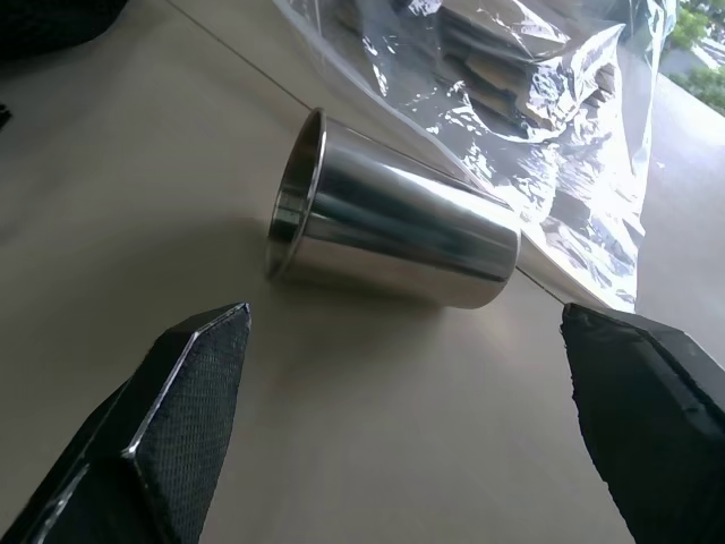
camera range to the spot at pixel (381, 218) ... 14.0 centimetres
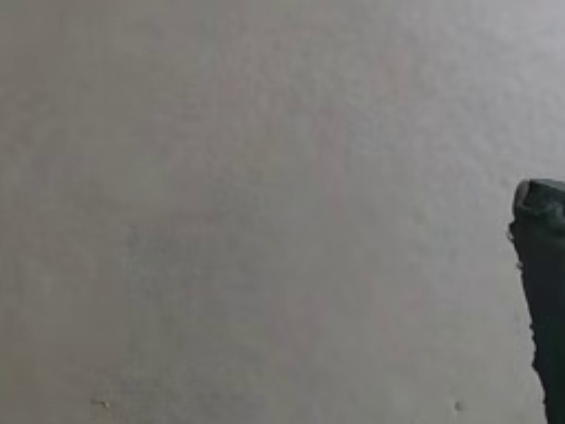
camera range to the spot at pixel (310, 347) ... 16.8 centimetres
